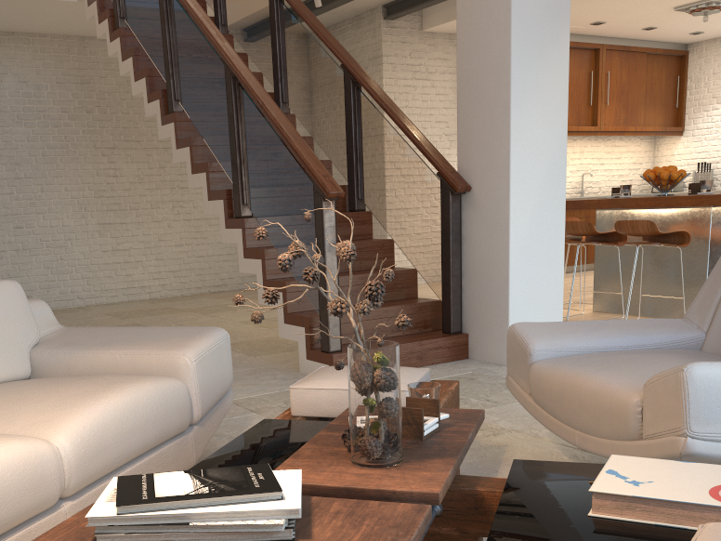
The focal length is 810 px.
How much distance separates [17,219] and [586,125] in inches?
272

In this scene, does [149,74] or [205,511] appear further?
[149,74]

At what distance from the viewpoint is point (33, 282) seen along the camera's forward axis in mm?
8831

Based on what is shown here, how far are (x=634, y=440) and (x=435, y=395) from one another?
1.96 feet

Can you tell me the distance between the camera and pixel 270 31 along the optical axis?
21.8 feet

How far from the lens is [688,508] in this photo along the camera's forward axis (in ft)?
4.95

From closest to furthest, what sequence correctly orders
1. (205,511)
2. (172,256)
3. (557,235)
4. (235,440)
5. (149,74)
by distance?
(205,511)
(235,440)
(557,235)
(149,74)
(172,256)

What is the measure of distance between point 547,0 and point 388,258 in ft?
5.92

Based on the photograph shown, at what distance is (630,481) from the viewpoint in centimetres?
162

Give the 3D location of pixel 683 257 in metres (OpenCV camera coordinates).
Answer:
(2.38, -0.08, 6.23)

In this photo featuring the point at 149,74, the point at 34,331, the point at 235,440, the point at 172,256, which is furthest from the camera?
the point at 172,256

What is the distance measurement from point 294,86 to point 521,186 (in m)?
2.41

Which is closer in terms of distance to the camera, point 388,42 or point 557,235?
point 557,235

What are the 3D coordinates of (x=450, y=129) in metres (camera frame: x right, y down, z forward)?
(1.04, -1.61, 10.01)

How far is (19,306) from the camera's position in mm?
3115

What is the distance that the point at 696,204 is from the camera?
568 cm

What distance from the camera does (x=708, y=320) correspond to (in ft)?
9.64

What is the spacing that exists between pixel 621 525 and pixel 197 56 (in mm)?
4920

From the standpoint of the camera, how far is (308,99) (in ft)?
20.8

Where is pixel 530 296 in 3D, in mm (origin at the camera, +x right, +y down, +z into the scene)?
(1002, 163, 4872)

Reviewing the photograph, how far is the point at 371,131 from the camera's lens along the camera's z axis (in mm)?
5693

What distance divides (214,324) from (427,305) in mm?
2591

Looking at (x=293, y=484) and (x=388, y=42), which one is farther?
(x=388, y=42)
